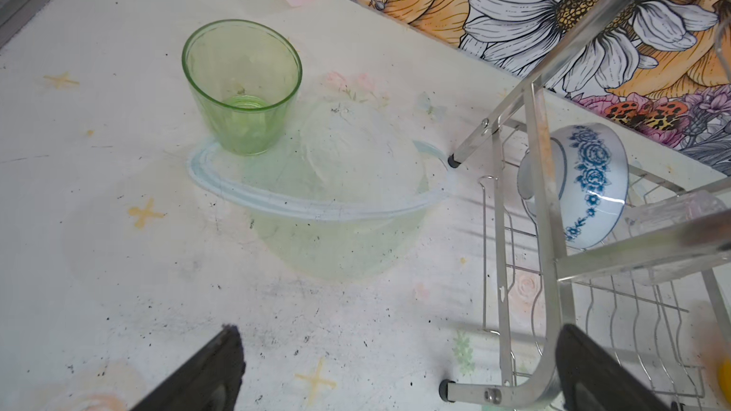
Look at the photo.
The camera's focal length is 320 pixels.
- If the camera pans steadily, which direction, left or right, keeps the green tumbler in view the longest?
- left
- Which direction of camera yaw, right or left, would take the green tumbler farther from the middle of the image?
- right
